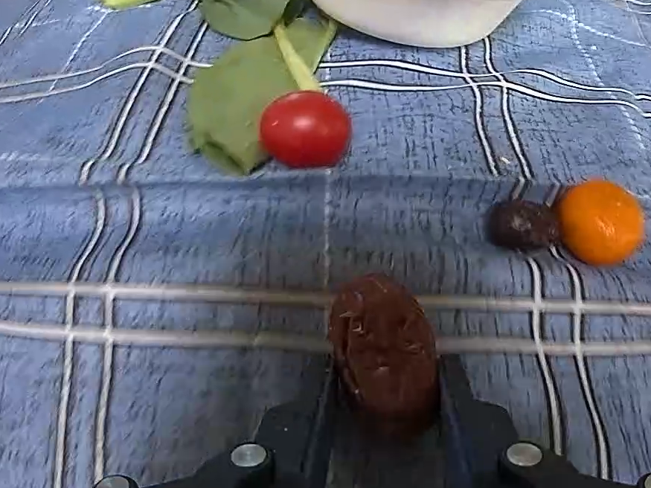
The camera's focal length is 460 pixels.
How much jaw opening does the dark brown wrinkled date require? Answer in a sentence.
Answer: The dark brown wrinkled date is approximately 2.6 centimetres in width.
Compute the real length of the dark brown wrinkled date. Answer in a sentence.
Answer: In real life, the dark brown wrinkled date is about 4.3 centimetres long.
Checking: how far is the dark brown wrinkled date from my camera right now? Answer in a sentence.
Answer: Along the camera's viewing axis, the dark brown wrinkled date is 11.0 centimetres out.
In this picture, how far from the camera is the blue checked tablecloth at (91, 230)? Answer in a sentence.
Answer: The blue checked tablecloth is at a depth of 14.2 centimetres.
